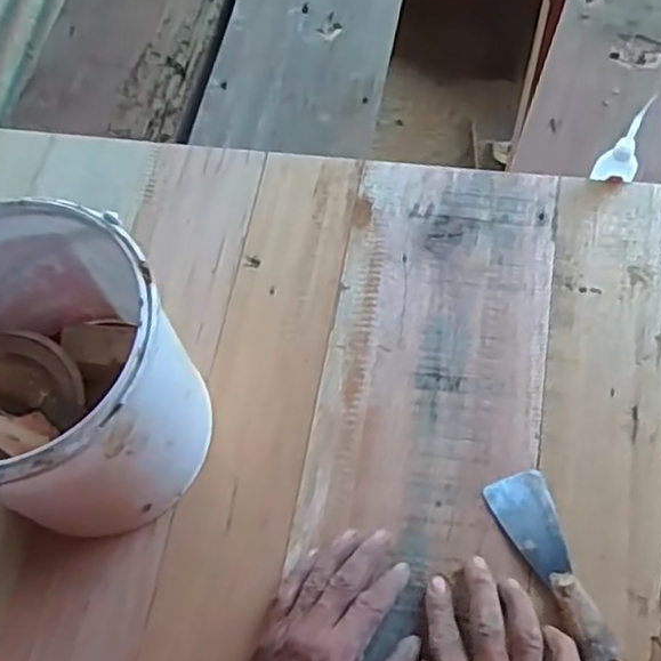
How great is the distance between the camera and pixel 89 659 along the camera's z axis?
0.52 meters

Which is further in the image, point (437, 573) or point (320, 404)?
point (320, 404)

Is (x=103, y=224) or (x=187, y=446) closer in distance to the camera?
(x=103, y=224)

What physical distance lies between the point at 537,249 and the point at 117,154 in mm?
409

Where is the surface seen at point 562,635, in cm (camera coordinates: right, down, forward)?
(15.6, 20.6, 48.8)

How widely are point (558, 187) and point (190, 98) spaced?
1.294 ft

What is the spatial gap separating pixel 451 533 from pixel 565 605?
0.304ft

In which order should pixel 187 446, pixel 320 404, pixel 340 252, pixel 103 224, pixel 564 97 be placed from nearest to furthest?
pixel 103 224, pixel 187 446, pixel 320 404, pixel 340 252, pixel 564 97

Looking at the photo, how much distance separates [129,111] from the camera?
78.9 cm

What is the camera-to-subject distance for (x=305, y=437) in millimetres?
589

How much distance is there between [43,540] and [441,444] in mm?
317

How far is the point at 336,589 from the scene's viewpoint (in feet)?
1.65

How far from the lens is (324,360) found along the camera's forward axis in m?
0.62

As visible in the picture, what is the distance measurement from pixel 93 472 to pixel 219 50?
0.54m

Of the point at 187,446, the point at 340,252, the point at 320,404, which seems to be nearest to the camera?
the point at 187,446

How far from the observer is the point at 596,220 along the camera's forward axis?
2.159ft

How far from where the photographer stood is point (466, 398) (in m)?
0.59

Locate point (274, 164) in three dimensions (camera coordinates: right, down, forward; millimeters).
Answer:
(-53, -155, 710)

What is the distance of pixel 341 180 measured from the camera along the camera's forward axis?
0.69 metres

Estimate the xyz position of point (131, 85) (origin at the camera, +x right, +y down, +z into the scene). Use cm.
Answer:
(-21.3, -26.2, 80.7)

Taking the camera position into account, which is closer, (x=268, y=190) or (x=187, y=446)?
(x=187, y=446)

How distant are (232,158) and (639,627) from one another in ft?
1.73

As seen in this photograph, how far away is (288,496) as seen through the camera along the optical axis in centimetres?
56.9
